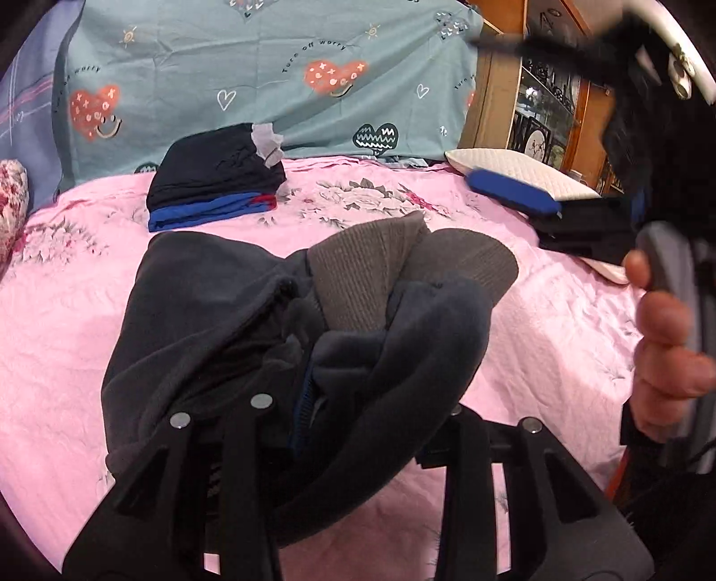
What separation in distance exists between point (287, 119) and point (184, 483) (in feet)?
2.217

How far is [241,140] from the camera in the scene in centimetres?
36.9

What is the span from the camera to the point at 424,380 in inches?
2.89

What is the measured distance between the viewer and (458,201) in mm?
664

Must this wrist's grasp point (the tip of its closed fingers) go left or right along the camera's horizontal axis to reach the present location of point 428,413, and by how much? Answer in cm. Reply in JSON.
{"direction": "right", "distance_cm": 2.0}

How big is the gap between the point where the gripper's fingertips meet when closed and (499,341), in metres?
0.196

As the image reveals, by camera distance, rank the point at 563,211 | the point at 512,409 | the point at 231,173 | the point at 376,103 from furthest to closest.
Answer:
the point at 376,103 → the point at 231,173 → the point at 512,409 → the point at 563,211

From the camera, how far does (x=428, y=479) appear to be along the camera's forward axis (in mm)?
139

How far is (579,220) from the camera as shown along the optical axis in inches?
4.59

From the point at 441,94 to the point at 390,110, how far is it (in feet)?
0.680

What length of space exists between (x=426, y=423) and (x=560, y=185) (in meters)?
0.782

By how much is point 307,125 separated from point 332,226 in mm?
363

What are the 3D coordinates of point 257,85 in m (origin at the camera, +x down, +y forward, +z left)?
(-0.443, 0.467, 0.224)

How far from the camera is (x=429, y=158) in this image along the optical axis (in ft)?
2.581

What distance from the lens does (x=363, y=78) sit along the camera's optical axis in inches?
21.99

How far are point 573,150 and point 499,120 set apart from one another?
1.060 m

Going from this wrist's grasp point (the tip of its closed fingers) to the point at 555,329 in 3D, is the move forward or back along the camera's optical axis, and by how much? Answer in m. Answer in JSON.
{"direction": "forward", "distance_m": 0.147}

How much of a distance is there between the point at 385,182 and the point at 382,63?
354mm

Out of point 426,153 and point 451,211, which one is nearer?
point 451,211

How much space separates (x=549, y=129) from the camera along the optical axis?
3.915ft

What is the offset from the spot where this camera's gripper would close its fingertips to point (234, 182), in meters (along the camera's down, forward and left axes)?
(-0.184, 0.226, 0.181)

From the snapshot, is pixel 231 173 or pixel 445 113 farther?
pixel 445 113

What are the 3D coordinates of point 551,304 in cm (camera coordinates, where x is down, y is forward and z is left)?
(3.1, 32.8, -28.3)

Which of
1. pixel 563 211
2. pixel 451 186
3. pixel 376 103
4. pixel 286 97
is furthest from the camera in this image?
pixel 451 186

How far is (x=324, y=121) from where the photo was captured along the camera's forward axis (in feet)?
1.955

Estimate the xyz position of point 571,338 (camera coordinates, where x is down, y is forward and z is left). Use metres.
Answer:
(0.069, 0.264, -0.270)

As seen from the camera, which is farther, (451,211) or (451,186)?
(451,186)
